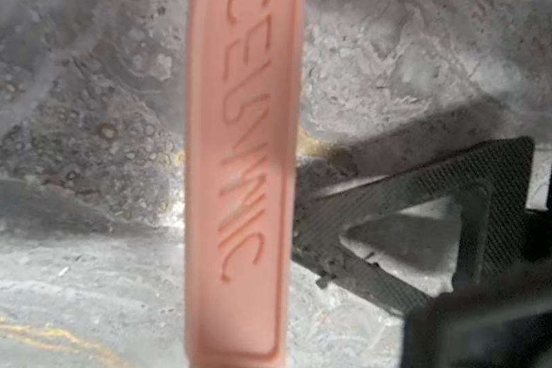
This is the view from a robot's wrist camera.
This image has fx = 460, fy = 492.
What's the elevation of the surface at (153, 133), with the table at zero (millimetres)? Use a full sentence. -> Measured up from the table, the surface at (153, 133) is at 0 mm.
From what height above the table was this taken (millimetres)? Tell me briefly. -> The camera is 117 mm above the table.
